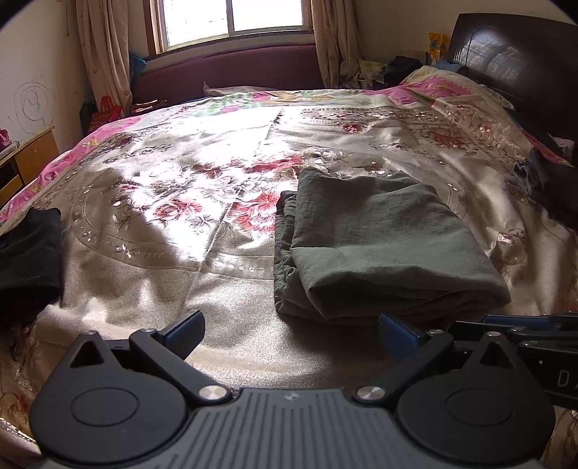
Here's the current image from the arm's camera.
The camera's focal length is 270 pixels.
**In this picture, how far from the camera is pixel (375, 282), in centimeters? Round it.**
17 centimeters

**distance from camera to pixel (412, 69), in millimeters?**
1251 millimeters

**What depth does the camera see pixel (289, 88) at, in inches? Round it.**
74 inches

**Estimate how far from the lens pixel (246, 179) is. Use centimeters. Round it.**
43 centimeters

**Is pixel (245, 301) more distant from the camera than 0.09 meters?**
yes

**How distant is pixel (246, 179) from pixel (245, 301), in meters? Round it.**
0.25 meters

